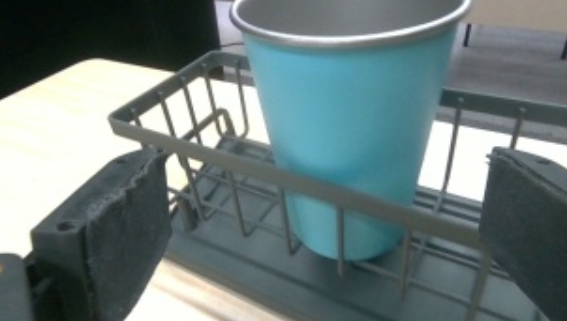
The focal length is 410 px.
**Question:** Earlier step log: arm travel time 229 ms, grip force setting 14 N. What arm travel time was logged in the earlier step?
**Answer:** The logged arm travel time was 229 ms.

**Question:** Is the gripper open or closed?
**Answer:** It is open.

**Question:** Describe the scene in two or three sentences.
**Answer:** A blue-green cup with a silver rim stands in a dark grey wire rack on a light wooden table. Two dark gripper fingers with worn edges reach in from the left and right. The background shows a dark area at the upper left and a grey floor.

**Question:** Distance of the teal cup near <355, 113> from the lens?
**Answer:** 13.4 cm

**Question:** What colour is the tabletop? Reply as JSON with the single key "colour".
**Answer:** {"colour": "light tan"}

